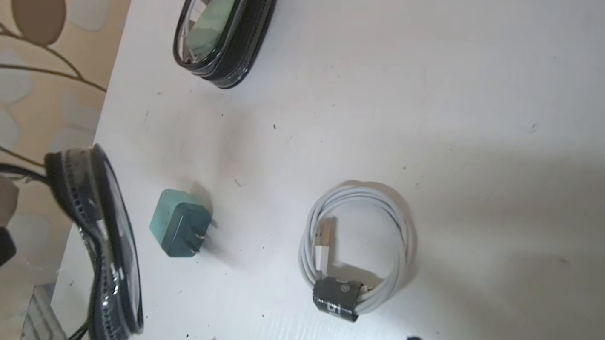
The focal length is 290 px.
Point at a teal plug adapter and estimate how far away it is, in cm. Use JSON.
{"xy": [179, 222], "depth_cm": 22.7}
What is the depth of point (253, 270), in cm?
20.4
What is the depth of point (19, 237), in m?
0.458
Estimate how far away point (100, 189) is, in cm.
15.4
